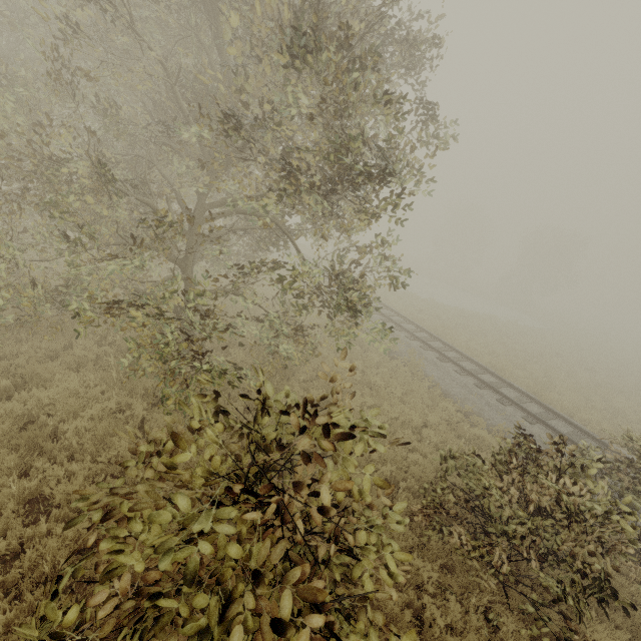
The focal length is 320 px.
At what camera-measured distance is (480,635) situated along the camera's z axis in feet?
15.1

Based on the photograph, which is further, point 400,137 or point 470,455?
point 470,455

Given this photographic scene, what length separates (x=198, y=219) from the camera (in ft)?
24.9

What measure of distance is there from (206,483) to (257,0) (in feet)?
18.5

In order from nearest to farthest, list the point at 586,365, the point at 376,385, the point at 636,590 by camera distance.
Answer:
the point at 636,590 < the point at 376,385 < the point at 586,365

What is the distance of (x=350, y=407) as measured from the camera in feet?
13.9

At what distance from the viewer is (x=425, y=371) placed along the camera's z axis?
13086mm

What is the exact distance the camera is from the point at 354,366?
3.99 m

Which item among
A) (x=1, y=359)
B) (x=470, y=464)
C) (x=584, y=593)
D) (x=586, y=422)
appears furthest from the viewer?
(x=586, y=422)

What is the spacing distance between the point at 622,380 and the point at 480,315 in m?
10.4

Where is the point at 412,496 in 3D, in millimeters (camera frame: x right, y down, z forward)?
(1967, 3773, 6879)

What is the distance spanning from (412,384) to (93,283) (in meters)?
10.3

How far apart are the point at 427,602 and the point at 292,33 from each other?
8.74 meters

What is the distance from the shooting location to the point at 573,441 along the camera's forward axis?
10219 millimetres

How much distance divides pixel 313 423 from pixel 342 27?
4.45 m

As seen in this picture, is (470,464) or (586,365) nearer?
(470,464)

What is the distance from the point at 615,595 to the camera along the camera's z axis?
3961 millimetres

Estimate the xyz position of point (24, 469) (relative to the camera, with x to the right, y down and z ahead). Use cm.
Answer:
(-477, 240, 517)

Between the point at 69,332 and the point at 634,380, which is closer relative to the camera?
the point at 69,332

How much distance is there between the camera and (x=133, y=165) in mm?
9500

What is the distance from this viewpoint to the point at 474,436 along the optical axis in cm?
975

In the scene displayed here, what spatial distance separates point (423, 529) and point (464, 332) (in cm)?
1656
